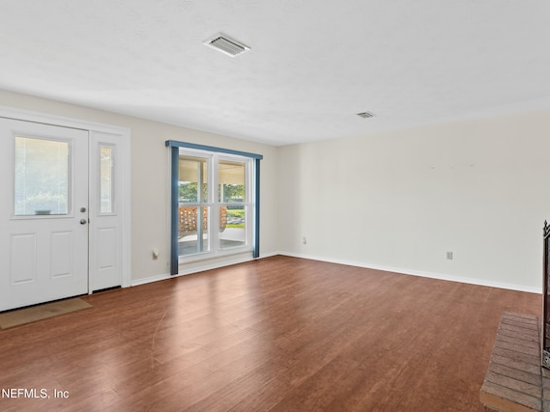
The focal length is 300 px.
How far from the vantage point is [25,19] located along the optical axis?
2027 mm

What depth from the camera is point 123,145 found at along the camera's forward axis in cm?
428

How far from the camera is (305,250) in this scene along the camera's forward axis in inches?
255

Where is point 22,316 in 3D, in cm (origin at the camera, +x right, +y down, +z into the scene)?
(-265, 117, 317)

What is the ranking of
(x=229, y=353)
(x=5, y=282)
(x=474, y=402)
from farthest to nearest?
(x=5, y=282), (x=229, y=353), (x=474, y=402)

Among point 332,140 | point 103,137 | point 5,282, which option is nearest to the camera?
point 5,282

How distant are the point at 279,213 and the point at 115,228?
11.7 feet

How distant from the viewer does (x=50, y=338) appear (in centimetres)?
268

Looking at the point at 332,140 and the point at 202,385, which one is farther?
the point at 332,140

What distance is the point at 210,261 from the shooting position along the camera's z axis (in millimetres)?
5513

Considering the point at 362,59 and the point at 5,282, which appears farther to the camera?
the point at 5,282

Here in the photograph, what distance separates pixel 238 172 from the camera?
6213 mm

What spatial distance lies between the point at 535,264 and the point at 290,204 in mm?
4175

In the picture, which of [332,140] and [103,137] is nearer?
[103,137]

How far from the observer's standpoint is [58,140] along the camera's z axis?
371cm

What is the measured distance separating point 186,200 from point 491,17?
14.8ft

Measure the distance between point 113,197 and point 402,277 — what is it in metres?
4.48

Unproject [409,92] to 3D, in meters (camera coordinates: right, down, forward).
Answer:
(1.50, -1.27, 3.42)

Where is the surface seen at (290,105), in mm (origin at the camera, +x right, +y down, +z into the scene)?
(196, -1287, 3908)

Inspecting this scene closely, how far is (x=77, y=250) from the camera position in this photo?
12.7 feet

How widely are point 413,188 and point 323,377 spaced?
3833 mm

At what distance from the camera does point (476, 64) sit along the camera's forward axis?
2.71m

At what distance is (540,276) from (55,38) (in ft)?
19.1
